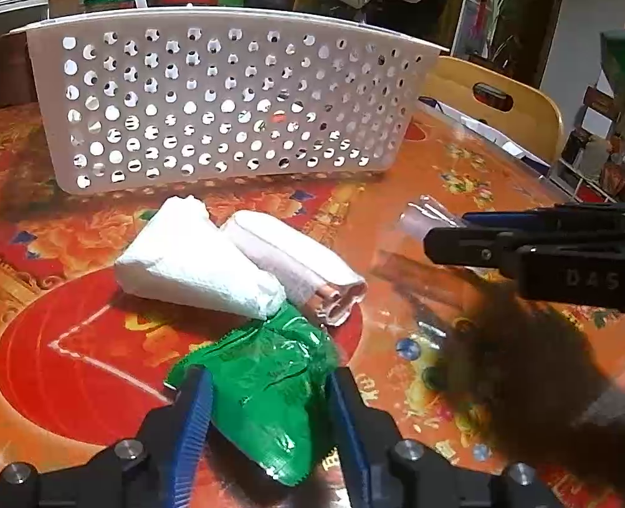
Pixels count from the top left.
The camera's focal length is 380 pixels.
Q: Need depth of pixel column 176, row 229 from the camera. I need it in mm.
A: 172 millimetres.
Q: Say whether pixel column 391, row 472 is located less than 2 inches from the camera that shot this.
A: No.
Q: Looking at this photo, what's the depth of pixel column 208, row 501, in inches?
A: 4.2 inches.
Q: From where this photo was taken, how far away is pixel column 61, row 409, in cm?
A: 11.6 centimetres.
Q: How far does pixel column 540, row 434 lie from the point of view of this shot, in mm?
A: 147 millimetres.
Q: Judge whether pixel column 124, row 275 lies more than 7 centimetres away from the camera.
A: Yes.
